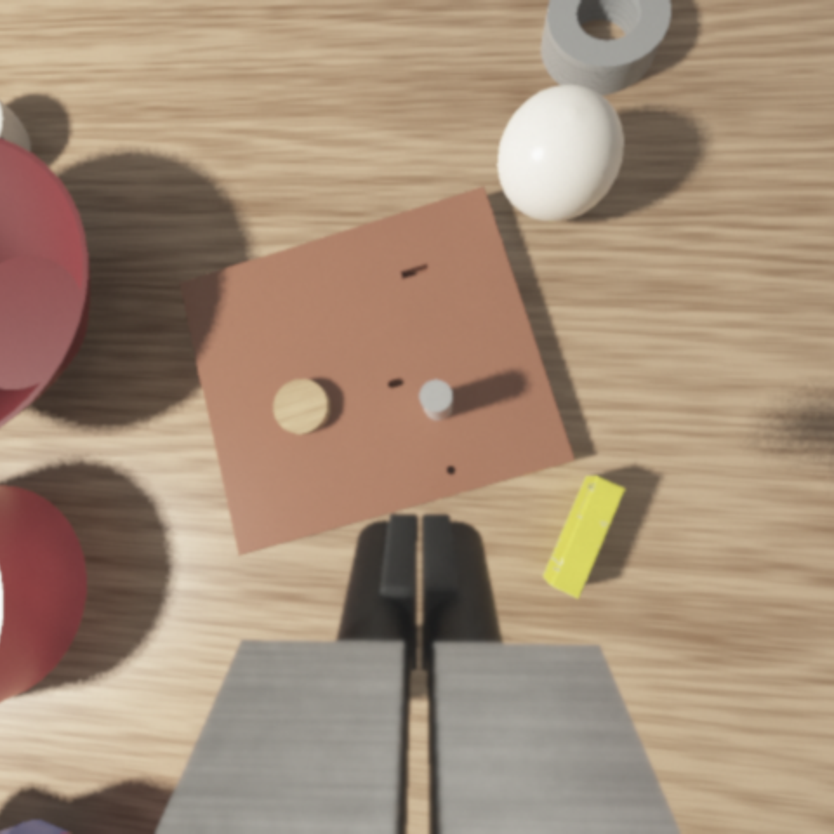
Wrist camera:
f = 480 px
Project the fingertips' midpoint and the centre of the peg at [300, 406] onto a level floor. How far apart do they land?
86 millimetres
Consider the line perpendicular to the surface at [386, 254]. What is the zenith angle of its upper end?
0 deg
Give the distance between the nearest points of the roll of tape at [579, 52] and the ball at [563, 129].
32 millimetres
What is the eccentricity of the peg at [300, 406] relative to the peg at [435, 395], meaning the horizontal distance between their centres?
68 millimetres
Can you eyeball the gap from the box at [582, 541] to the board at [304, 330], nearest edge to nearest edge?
10 millimetres
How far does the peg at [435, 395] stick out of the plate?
31 millimetres
